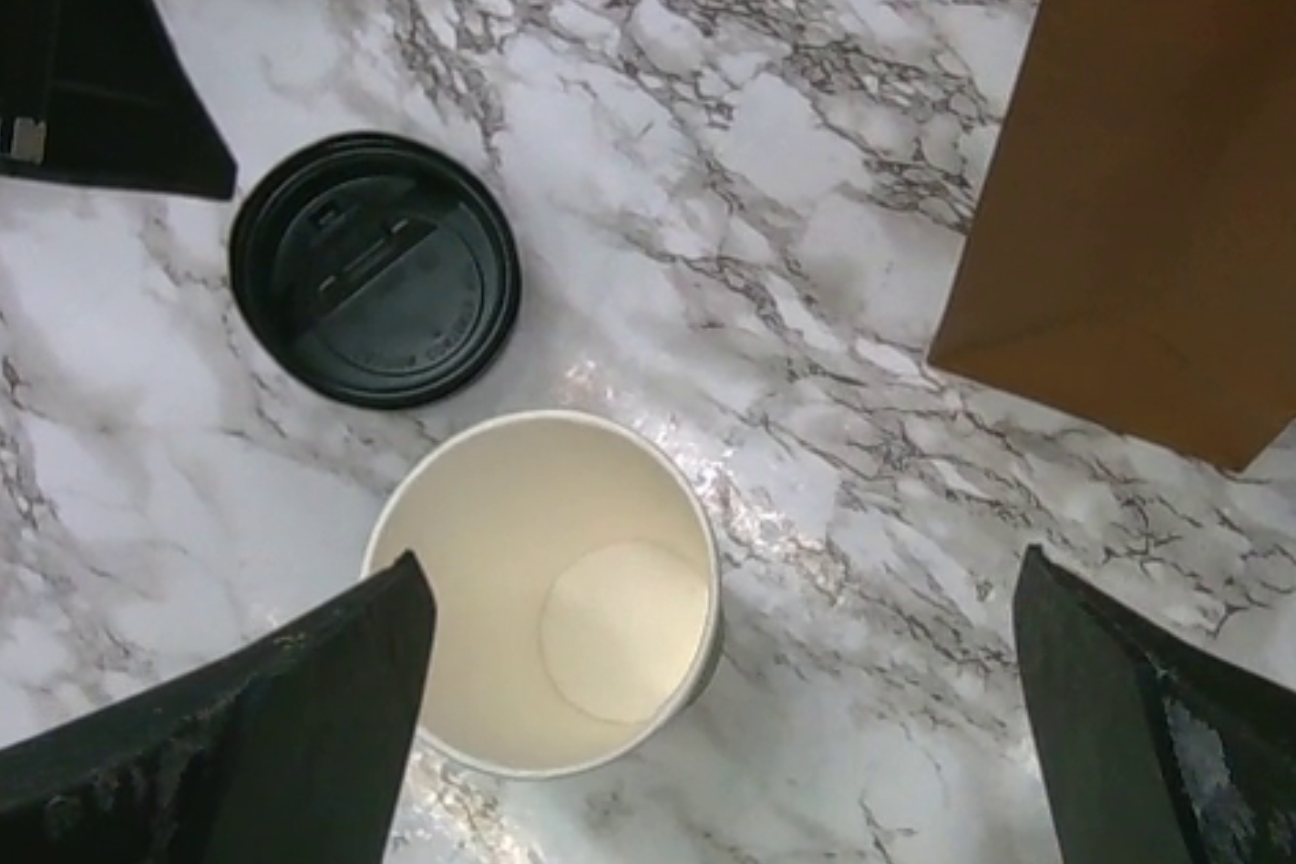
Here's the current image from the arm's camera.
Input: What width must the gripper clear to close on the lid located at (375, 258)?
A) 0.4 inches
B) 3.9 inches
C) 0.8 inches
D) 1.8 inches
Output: B) 3.9 inches
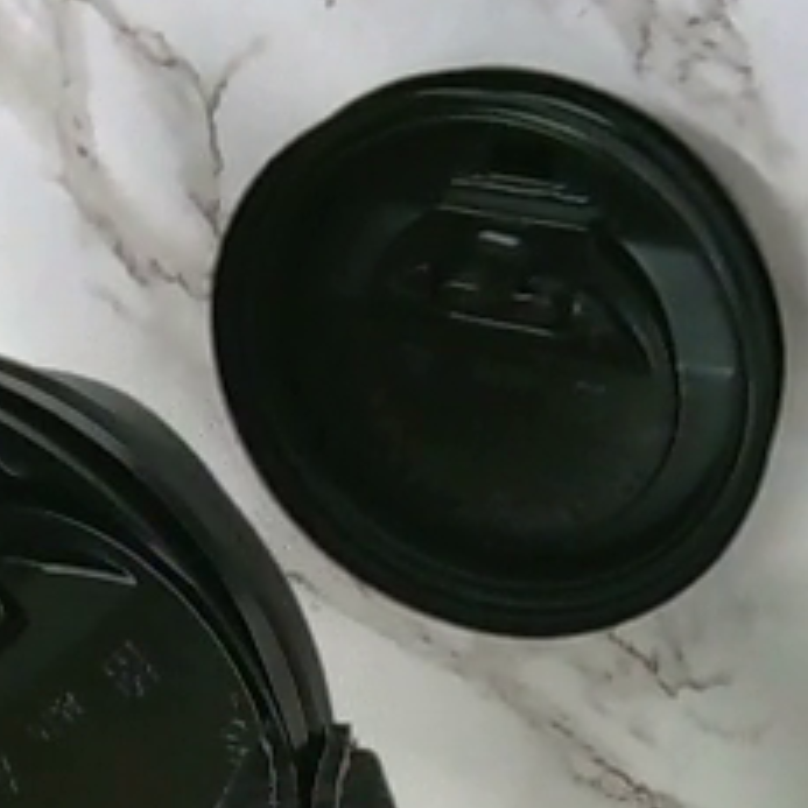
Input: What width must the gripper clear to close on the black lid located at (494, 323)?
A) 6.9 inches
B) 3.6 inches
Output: B) 3.6 inches
